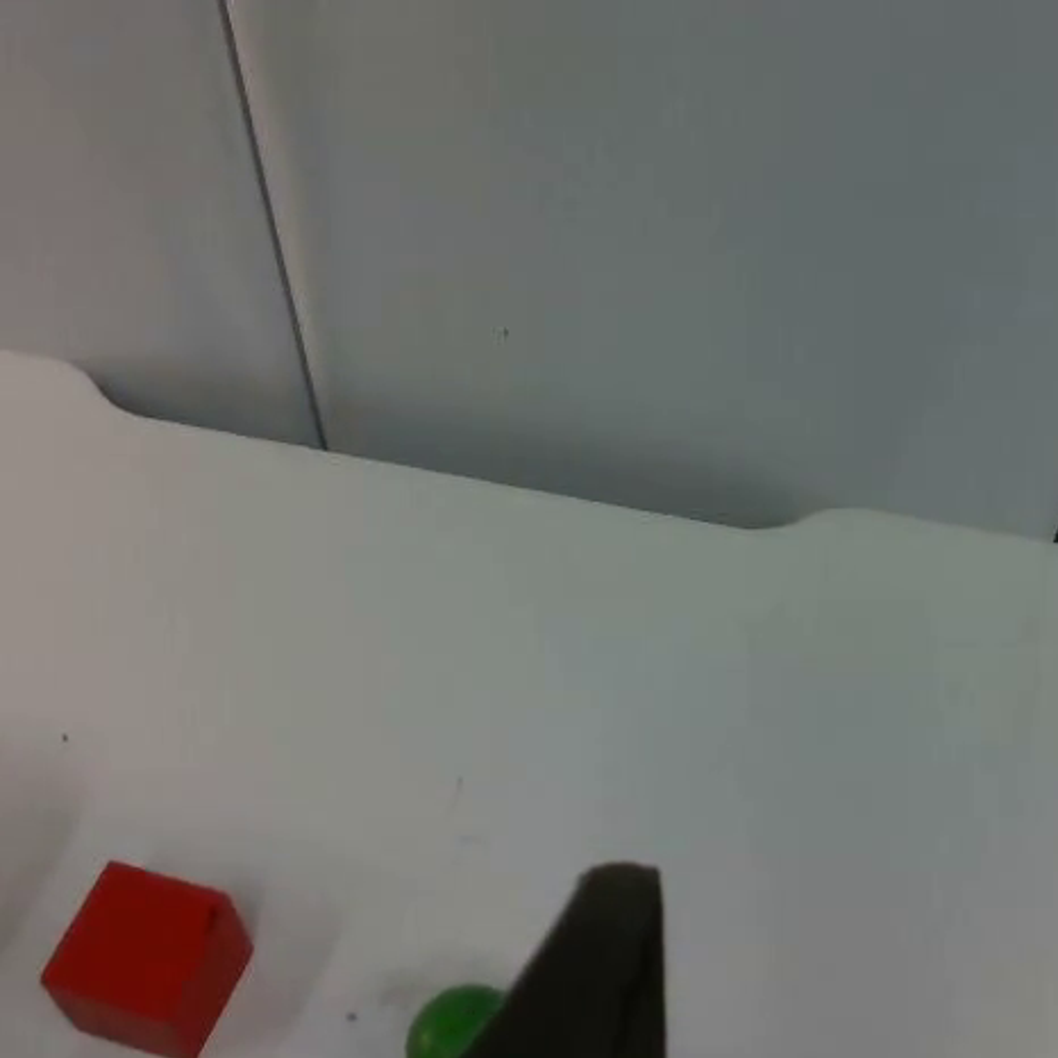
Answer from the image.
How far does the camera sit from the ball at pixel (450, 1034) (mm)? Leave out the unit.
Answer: 500
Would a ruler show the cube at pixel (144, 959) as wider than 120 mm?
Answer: no
